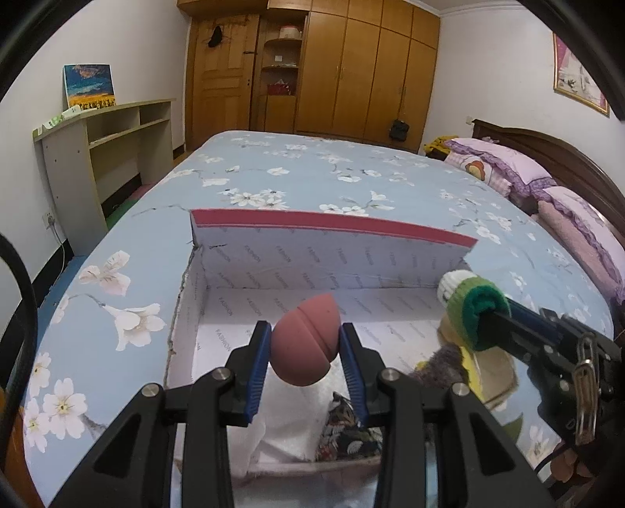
[INFO] range the spot at pixel (456, 254) to the spot at pixel (436, 124) (meters): 2.97
[INFO] the spot at pixel (192, 109) depth (from camera) (meters): 2.45
[INFO] line length the spot at pixel (161, 159) to the spot at pixel (266, 224) (meters): 2.05
[INFO] greater camera distance (the spot at pixel (266, 224), the spot at pixel (116, 159)): spot at pixel (116, 159)
